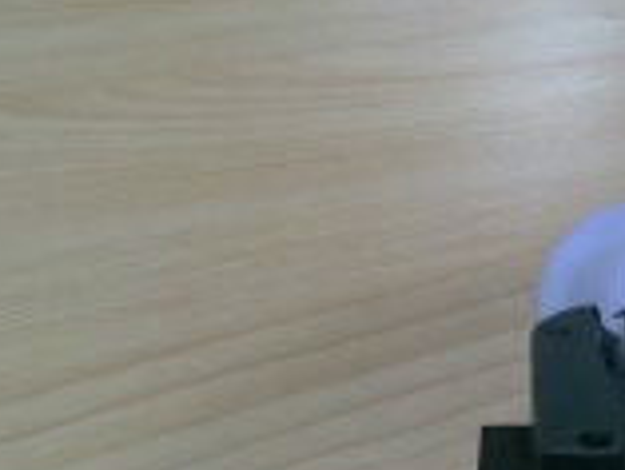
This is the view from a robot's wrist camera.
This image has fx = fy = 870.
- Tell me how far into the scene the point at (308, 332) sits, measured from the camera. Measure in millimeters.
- 219 mm
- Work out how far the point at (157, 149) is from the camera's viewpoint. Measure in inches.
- 10.5 in
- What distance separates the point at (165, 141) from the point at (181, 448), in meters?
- 0.102 m
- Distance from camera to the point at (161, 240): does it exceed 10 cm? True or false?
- true
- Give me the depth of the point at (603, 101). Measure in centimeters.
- 27.8 cm
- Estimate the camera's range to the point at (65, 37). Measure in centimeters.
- 30.4 cm
